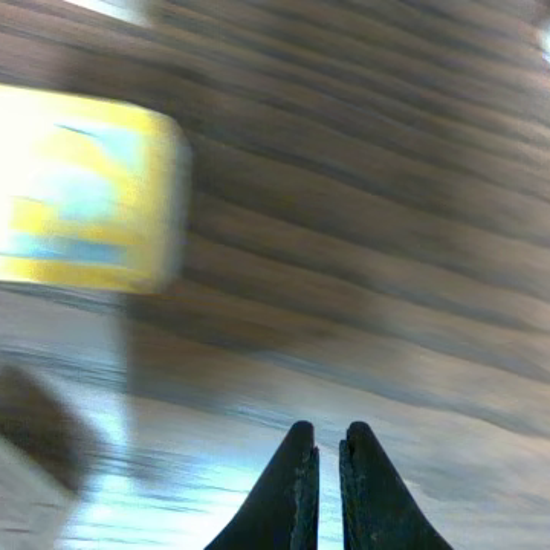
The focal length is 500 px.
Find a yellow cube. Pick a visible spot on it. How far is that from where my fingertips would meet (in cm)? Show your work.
Where the fingertips would meet: at (320, 451), depth ≈ 9.5 cm
Yellow cube: at (63, 174), depth ≈ 7.8 cm
Forward = object depth - fingertip depth = 7.8 - 9.5 = -1.7 cm
Right of the fingertips ≈ -4.1 cm
Down from the fingertips ≈ -5.0 cm
Distance = √(forward² + right² + down²) = √((-1.7)² + (-4.1)² + (-5.0)²) = 6.7 cm
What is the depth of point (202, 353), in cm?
11.5
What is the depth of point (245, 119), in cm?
11.2
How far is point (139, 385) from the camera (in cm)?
11.3
